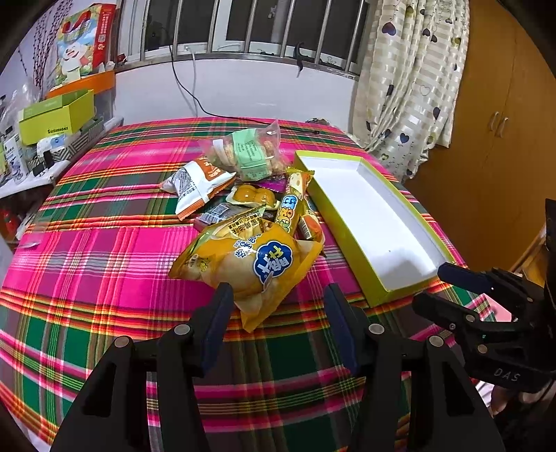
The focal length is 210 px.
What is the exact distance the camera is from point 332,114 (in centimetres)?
80.2

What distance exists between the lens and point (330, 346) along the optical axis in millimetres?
163

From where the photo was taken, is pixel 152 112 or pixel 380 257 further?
pixel 152 112

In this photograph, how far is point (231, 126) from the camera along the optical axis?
0.506 m

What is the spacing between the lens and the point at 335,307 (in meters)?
0.093

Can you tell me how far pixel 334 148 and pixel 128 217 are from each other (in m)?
0.475

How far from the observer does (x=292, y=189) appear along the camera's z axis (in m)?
0.242

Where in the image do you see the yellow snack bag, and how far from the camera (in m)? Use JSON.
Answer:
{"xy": [243, 264], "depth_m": 0.153}

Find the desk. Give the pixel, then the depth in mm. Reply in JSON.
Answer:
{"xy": [104, 278], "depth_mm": 166}

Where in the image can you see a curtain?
(417, 70)

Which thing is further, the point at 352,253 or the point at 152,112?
the point at 152,112

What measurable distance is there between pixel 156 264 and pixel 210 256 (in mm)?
85

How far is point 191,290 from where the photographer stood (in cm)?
18.1

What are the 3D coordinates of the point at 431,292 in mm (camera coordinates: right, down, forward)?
(201, 76, 216)

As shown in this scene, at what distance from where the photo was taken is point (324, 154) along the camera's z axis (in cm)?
36.7

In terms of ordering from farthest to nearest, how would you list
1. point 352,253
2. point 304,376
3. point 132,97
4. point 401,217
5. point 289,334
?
1. point 132,97
2. point 401,217
3. point 352,253
4. point 289,334
5. point 304,376

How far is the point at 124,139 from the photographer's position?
0.405 meters

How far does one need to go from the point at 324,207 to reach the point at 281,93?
0.686m

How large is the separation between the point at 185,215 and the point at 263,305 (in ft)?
0.440

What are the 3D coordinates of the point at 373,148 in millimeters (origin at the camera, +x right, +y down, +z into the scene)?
(429, -376, 826)
